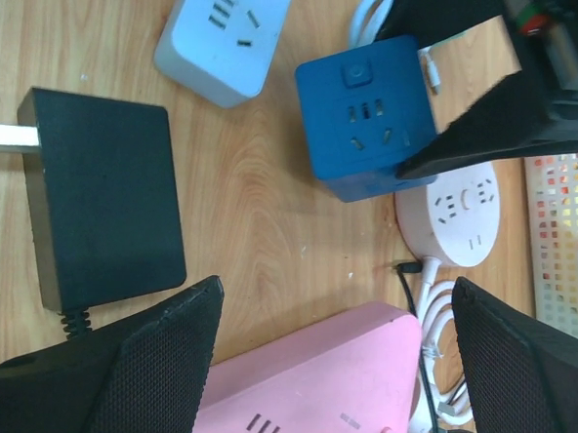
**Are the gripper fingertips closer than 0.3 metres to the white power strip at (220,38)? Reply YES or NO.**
YES

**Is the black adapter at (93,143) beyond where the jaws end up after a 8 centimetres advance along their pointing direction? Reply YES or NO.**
NO

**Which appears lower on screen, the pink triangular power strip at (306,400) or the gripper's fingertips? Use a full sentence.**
The pink triangular power strip at (306,400) is lower in the image.

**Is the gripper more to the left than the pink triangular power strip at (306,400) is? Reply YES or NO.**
NO

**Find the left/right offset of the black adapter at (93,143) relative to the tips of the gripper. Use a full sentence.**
The left-right offset of the black adapter at (93,143) with respect to the end effector is 8.3 centimetres left.

